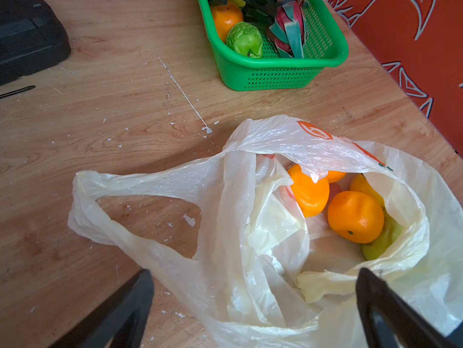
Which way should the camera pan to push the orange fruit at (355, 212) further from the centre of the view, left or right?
left
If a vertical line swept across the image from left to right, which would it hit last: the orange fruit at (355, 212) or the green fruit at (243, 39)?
the orange fruit
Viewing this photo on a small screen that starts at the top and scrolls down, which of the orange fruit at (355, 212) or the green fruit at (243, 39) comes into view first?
the green fruit
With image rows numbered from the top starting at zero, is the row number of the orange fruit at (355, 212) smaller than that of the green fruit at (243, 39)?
no
